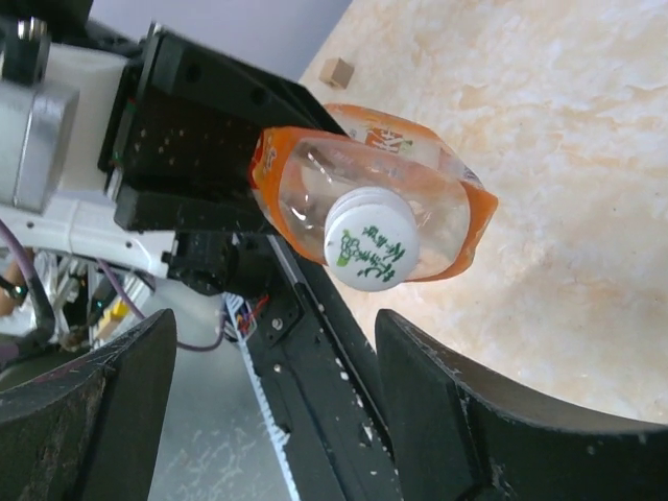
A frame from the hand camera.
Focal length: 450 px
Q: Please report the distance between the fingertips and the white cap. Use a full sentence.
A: The distance separating the white cap from the fingertips is 4 cm.
